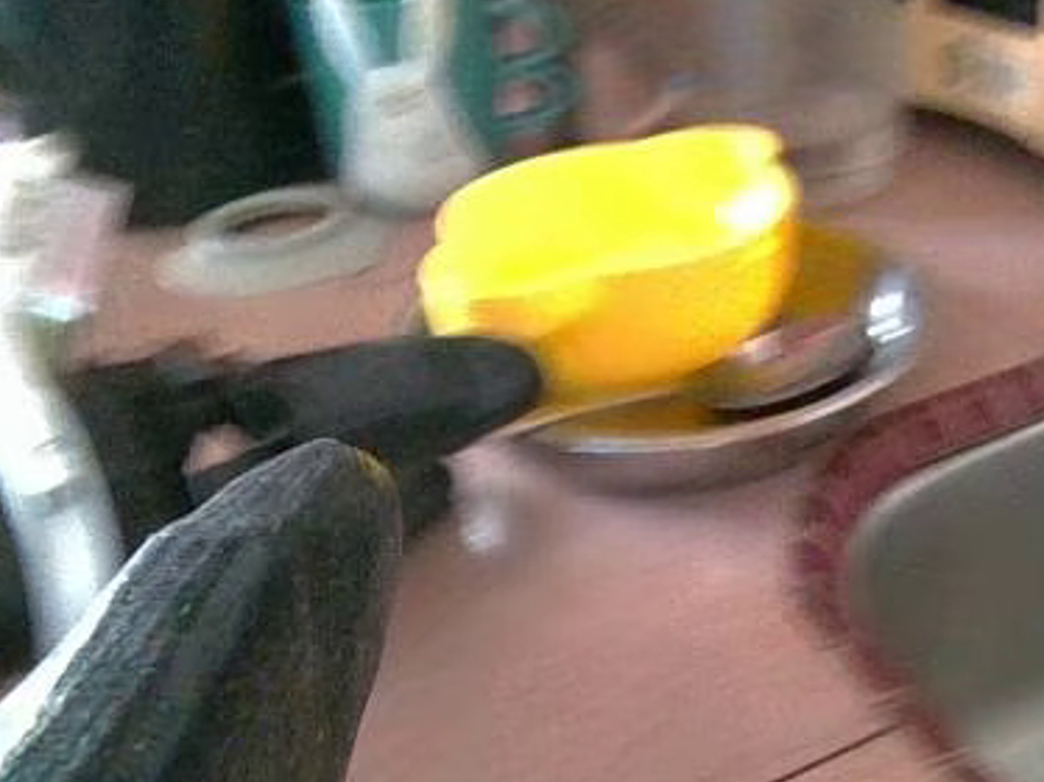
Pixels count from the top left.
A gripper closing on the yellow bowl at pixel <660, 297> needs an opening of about 10.9 cm.
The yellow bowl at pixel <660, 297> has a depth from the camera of 31.1 cm.
